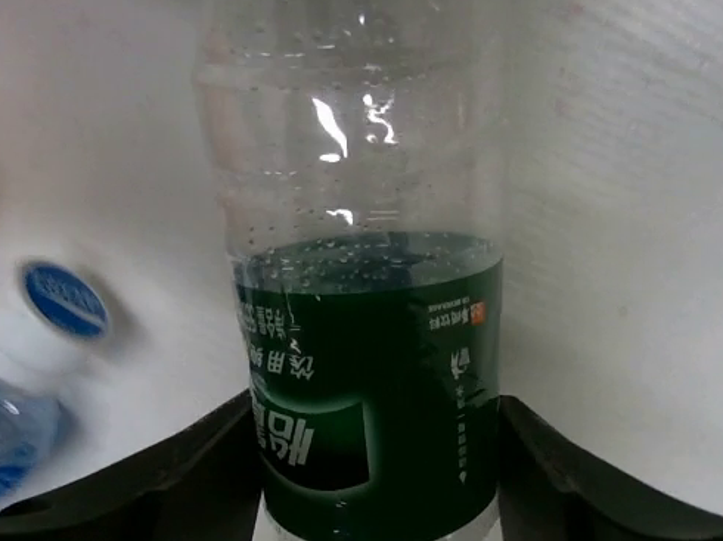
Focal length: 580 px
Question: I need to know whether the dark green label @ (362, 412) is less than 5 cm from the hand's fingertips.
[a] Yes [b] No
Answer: a

